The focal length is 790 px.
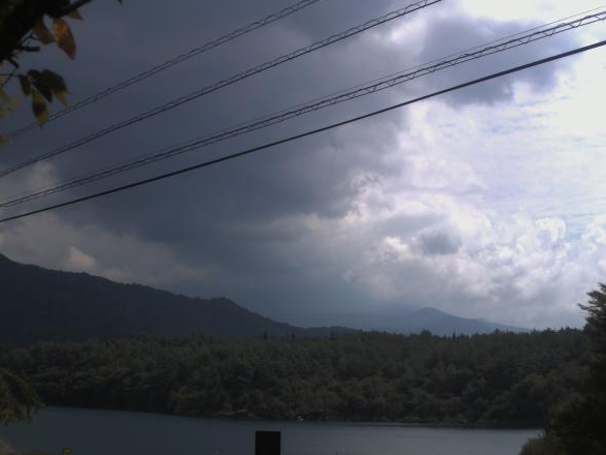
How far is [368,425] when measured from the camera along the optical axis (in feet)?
233

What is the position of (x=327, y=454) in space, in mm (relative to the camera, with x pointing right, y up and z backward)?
(1345, -12574, -43608)

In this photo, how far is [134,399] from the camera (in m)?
75.5

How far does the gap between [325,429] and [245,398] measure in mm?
11135

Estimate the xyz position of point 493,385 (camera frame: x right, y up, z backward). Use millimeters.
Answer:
(16318, -13489, -67466)

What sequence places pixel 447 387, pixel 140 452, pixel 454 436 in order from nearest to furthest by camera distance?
pixel 140 452 → pixel 454 436 → pixel 447 387

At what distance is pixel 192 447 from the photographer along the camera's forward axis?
47004mm

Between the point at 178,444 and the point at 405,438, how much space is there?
16.0 meters

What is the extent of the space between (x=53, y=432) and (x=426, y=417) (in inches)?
1329

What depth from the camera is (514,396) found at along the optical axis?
208ft

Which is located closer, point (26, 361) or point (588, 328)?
point (588, 328)

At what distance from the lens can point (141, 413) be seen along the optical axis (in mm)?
73801

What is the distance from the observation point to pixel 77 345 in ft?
248

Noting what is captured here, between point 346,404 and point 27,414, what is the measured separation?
5655 centimetres

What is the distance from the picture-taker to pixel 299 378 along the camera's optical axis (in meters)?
77.7

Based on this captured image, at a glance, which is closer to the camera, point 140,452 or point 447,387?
point 140,452

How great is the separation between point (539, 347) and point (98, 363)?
39.5m

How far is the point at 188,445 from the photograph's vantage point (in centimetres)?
4809

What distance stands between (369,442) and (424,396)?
22918 millimetres

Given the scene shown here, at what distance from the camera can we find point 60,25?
138 inches

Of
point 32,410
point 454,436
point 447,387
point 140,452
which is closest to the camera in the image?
point 32,410

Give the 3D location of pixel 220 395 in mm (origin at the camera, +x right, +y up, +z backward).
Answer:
(-7752, -15841, -74120)
